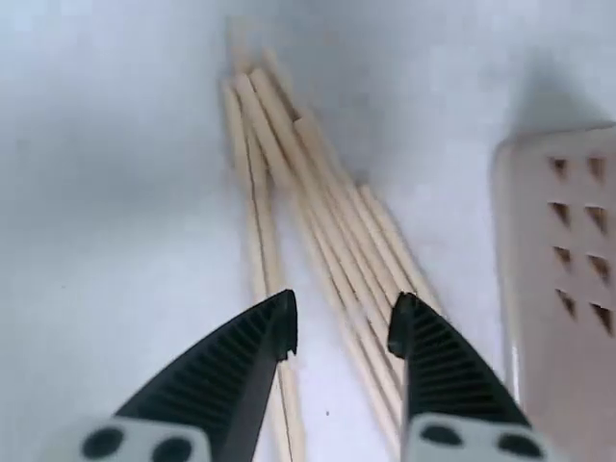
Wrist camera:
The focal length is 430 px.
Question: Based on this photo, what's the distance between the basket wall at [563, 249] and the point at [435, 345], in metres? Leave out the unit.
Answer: 0.080

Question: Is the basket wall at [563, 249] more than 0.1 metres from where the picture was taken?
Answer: yep

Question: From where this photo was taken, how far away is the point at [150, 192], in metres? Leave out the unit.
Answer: 0.161

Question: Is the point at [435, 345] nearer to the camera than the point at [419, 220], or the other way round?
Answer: point at [435, 345]

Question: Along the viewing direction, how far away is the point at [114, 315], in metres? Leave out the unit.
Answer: 0.163

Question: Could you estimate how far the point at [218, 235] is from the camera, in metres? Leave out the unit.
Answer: 0.167

